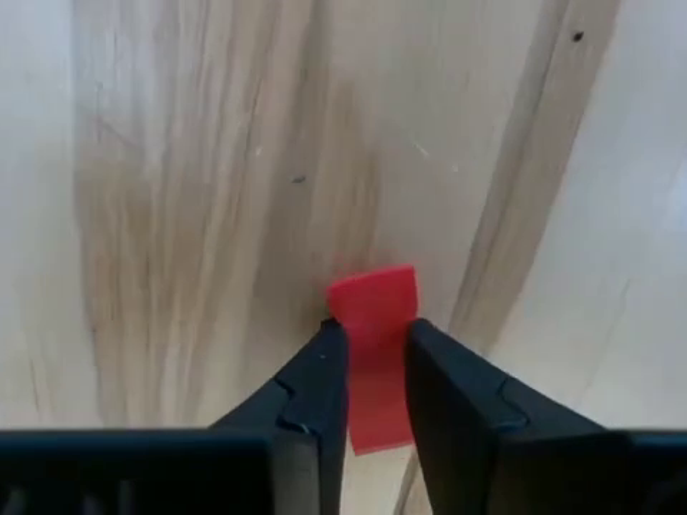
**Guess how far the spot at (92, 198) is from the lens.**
0.096 m

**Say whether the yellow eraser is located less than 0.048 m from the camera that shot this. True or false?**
Not visible

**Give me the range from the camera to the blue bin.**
Not in frame

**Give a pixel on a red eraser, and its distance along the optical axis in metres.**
(374, 344), 0.099 m

